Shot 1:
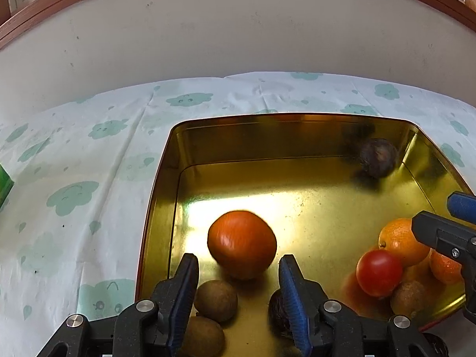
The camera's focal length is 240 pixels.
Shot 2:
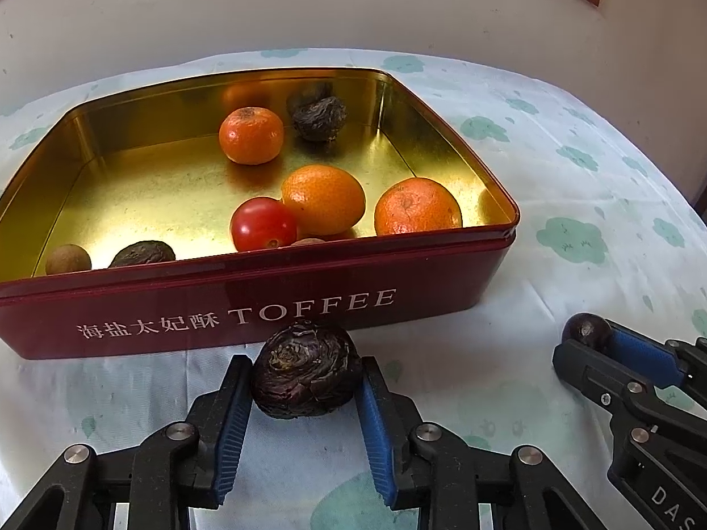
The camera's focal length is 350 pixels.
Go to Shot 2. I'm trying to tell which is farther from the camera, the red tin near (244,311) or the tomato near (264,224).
The tomato is farther.
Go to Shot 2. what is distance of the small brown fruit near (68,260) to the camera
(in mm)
Approximately 137 mm.
